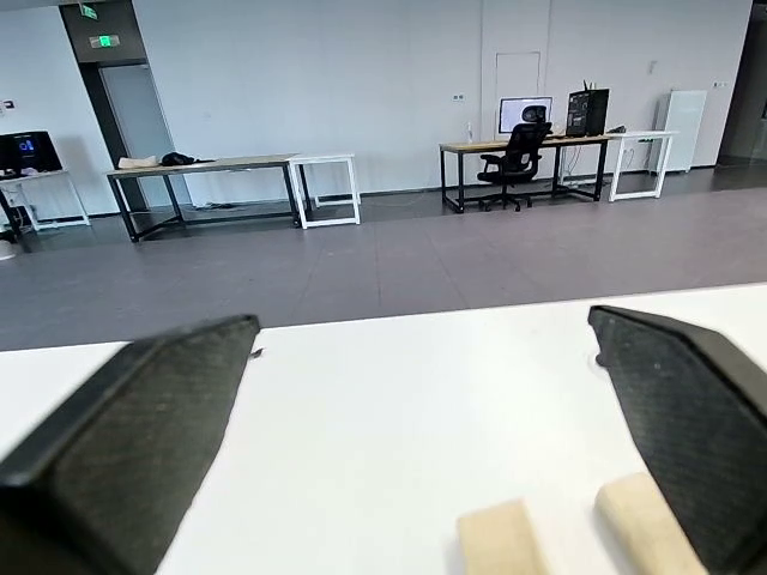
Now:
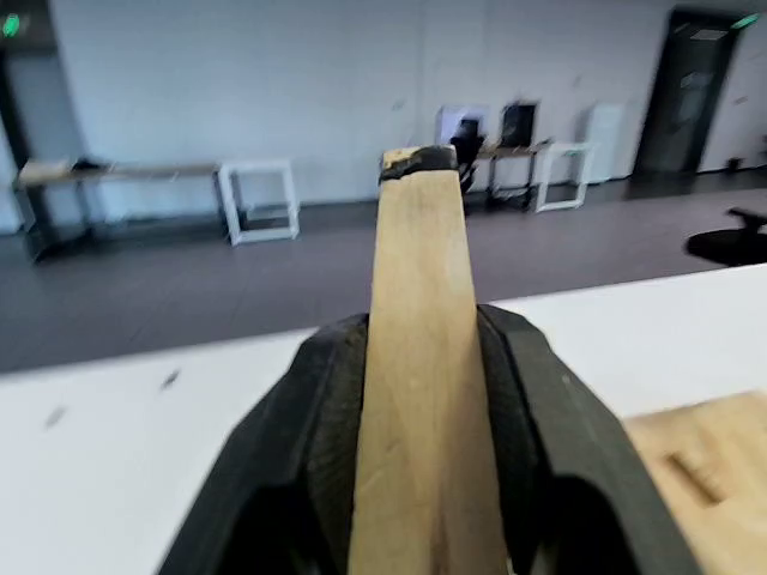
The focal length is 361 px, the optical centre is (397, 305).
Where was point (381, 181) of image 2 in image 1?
moved
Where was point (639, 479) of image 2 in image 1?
on the gripper
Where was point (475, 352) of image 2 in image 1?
moved
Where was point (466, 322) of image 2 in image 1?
moved
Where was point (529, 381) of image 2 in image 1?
on the gripper
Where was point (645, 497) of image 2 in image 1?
on the gripper
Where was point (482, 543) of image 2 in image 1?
out of view
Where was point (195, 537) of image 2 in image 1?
on the gripper
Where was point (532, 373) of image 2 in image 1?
on the gripper
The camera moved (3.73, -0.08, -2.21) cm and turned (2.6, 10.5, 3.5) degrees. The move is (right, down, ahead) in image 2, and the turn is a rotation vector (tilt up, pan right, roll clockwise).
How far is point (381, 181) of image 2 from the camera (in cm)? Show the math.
Same point in image 1: it moved, so can't triangulate
Depth ~ 12.2 cm
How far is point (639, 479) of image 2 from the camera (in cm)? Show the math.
Same point in image 1: it moves with the camera, so can't triangulate
Depth ~ 4.9 cm
